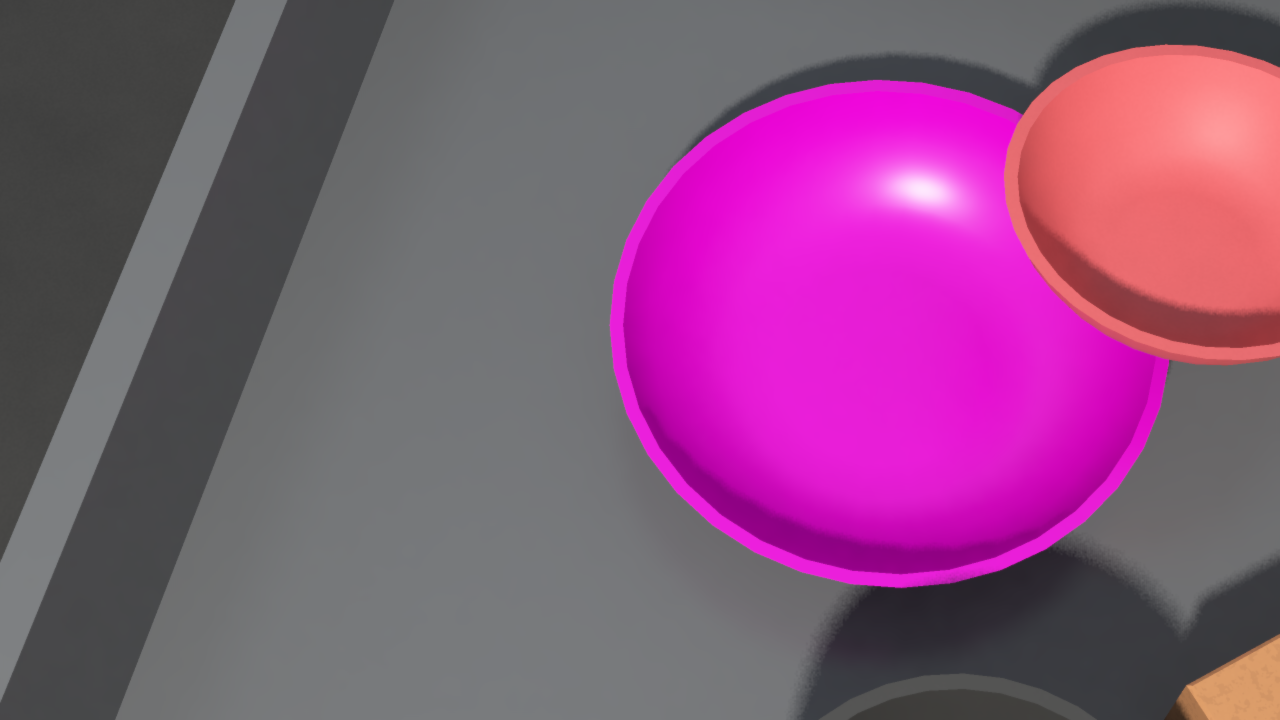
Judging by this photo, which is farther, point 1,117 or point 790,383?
point 1,117

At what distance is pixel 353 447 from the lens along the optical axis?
561 millimetres

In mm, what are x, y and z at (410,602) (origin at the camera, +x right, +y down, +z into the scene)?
(-52, 55, 546)

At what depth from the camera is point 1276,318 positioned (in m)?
0.53

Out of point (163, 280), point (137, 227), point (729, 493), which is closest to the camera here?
point (163, 280)

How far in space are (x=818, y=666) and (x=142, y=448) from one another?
156mm

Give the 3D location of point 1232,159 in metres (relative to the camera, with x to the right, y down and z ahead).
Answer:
(0.135, -0.046, 0.550)

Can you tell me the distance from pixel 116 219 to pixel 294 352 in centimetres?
6.0

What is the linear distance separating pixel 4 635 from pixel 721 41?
23.8 cm

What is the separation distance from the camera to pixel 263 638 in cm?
54.3

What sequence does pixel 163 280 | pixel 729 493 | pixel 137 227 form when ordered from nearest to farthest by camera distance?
pixel 163 280 → pixel 729 493 → pixel 137 227

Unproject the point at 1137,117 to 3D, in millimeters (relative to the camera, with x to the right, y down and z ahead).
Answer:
(113, -55, 549)

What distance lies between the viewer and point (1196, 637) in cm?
53.9

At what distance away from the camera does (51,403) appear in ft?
1.87

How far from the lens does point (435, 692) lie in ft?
1.76

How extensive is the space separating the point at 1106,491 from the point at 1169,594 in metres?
0.04

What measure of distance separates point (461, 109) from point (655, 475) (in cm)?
10.8

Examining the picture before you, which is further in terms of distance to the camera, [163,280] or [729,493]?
[729,493]

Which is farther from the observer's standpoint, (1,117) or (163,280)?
(1,117)

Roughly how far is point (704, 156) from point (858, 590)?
106 mm

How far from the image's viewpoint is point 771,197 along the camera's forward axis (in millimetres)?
572

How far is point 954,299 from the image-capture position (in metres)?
0.57

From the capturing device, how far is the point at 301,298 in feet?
1.89
